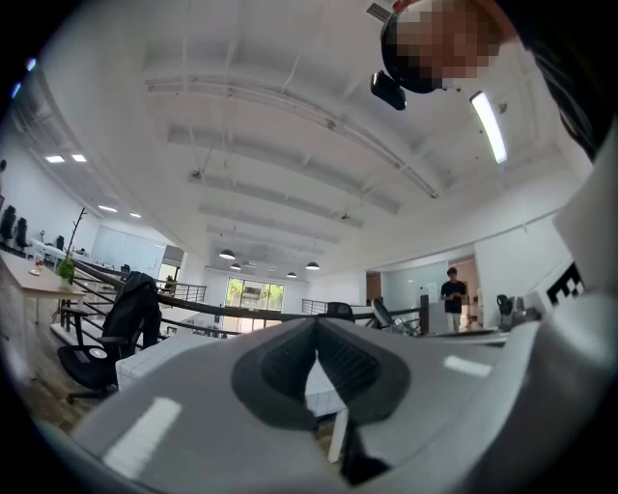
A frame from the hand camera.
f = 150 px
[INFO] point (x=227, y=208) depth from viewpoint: 145.0 inches
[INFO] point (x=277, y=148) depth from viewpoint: 85.3 inches
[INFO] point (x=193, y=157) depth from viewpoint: 81.9 inches
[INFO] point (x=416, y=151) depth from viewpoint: 70.5 inches
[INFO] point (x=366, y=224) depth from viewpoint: 164.4 inches
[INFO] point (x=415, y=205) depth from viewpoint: 120.6 inches
